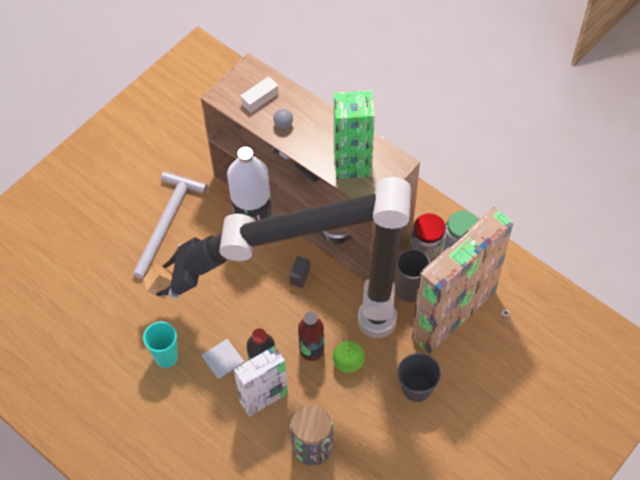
In this image, the depth of the cup at (162, 343) is roughly 2.53 m.
The bottle at (311, 337) appears at a camera distance of 2.43 m.
The distance from the point at (453, 187) to the cup at (162, 343) is 1.38 m.
From the lens, the box at (353, 134) is about 2.26 m away.
The camera's distance to the point at (261, 401) comes out to 2.44 m.
The actual distance between the bottle at (311, 337) and the box at (353, 134) is close to 0.45 m.
The point at (346, 185) has a depth from the camera of 2.39 m.
Between the point at (453, 187) and the point at (489, 277), the greater distance from the camera belongs to the point at (453, 187).
